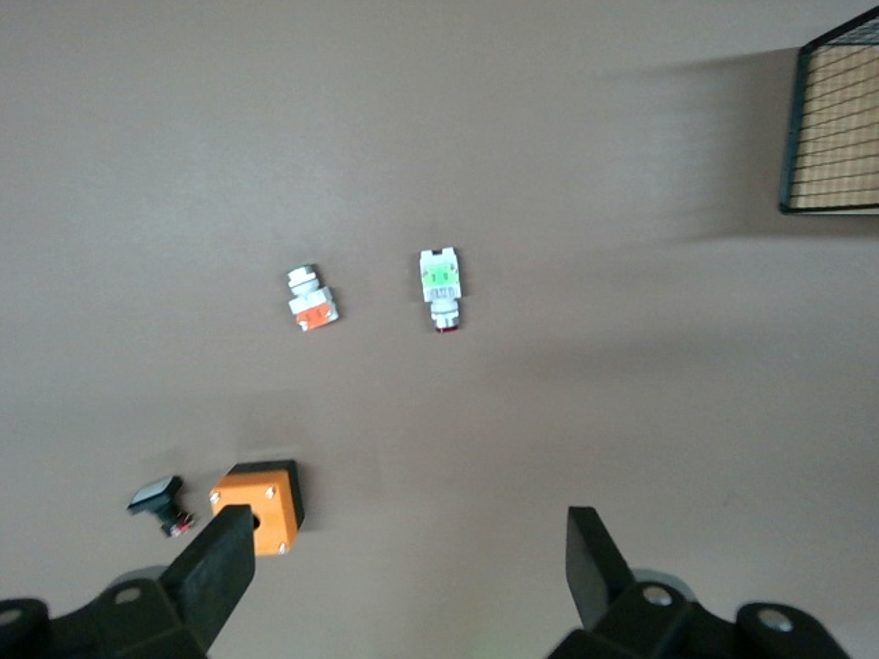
Give the two-axis move, ignoring depth, that centers the gripper on the red button near 440,287. A rough figure will do.
Answer: 6 millimeters right, 77 millimeters up
Is the red button near 440,287 still farther away than 200 millimeters along the line the tool tip is pointing? True or false?
Answer: true
